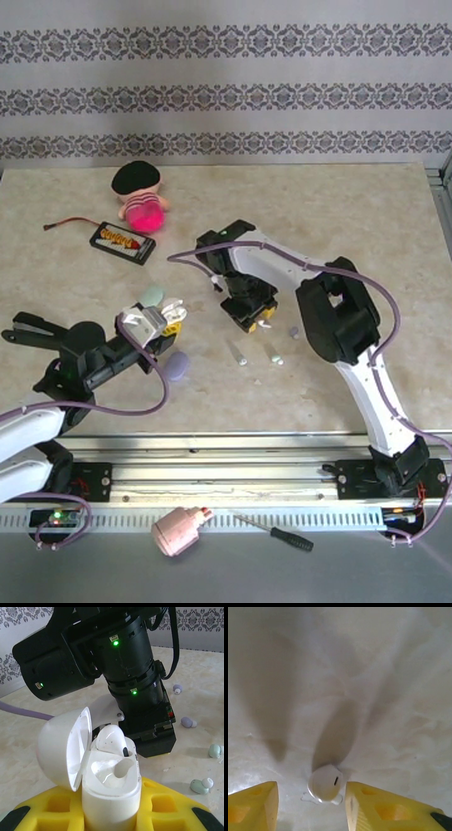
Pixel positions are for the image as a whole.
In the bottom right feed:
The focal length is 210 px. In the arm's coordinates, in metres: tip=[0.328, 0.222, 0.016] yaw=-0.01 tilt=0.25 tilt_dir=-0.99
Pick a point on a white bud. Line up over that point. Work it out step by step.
White bud: at (325, 783)
Going straight down, the gripper lands at: (312, 791)
Error right in the picture ~ 0.007 m
Error up in the picture ~ 0.004 m
Picture right, in the arm's axes = (cos(yaw), sin(yaw)) = (cos(-0.01), sin(-0.01)) = (1.000, -0.010)
Picture up, in the arm's axes = (-sin(yaw), cos(yaw)) = (0.010, 1.000)
Move = error right * picture right + error up * picture up = 0.007 * (1.000, -0.010) + 0.004 * (0.010, 1.000) = (0.007, 0.004) m
New position = tip + move = (0.328, 0.222) + (0.007, 0.004) = (0.335, 0.226) m
Distance to move = sqrt(0.007**2 + 0.004**2) = 0.008 m
Lined up before the move (within 0.02 m)? 0.008 < 0.02, so yes
